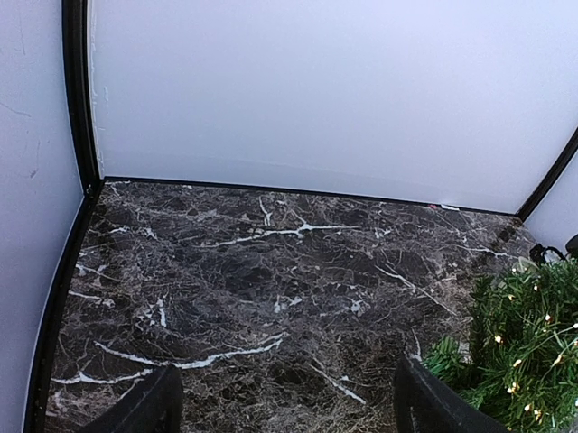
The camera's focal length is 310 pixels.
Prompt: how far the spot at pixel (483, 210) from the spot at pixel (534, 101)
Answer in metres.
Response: Best guess: 0.353 m.

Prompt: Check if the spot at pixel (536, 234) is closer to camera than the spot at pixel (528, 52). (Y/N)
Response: N.

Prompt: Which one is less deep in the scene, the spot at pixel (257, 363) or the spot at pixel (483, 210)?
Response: Going with the spot at pixel (257, 363).

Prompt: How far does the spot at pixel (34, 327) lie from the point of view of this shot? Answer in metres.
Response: About 0.295 m from the camera.

